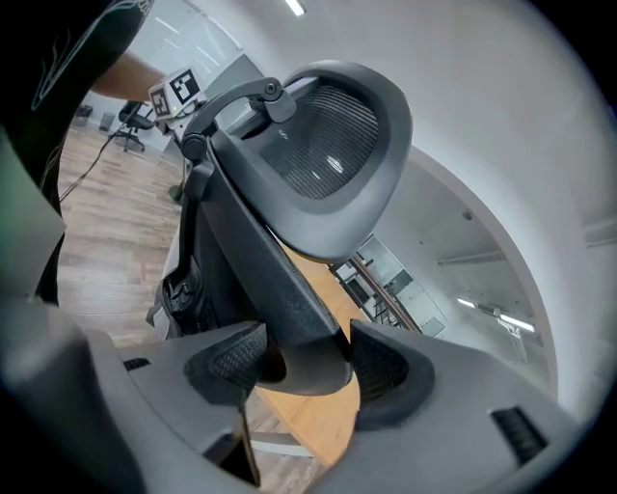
Work out how far the spot at <412, 144> is from the camera's viewpoint.
[A] 0.55 metres [B] 1.08 metres
Answer:
B
Work out how far the spot at <414, 263> is from the camera's viewpoint.
[A] 5.48 metres [B] 9.70 metres
Answer:
A
Work out how far the spot at <433, 299> is from the camera's viewpoint.
[A] 4.67 metres [B] 3.08 metres
Answer:
A
Work out how far the spot at <429, 244> is from the camera's viewpoint.
[A] 2.65 metres [B] 4.19 metres
Answer:
B
Work out how far the spot at <397, 192> is from the camera's viewpoint.
[A] 3.86 metres [B] 7.65 metres [C] 15.14 metres
Answer:
A
